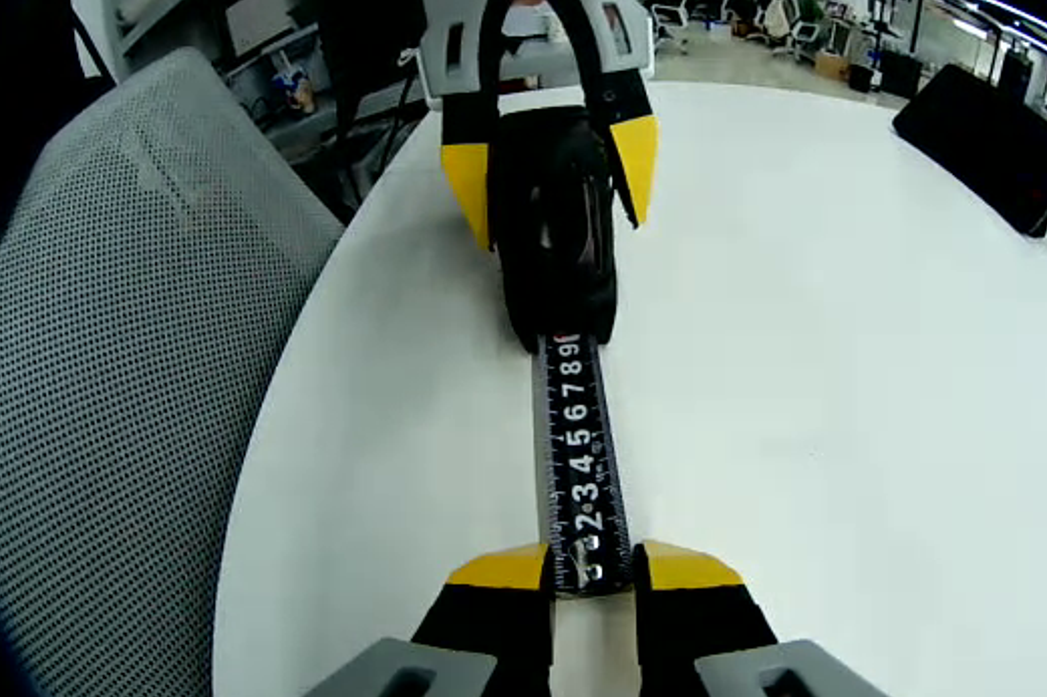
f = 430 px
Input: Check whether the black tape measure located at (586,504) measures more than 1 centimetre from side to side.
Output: yes
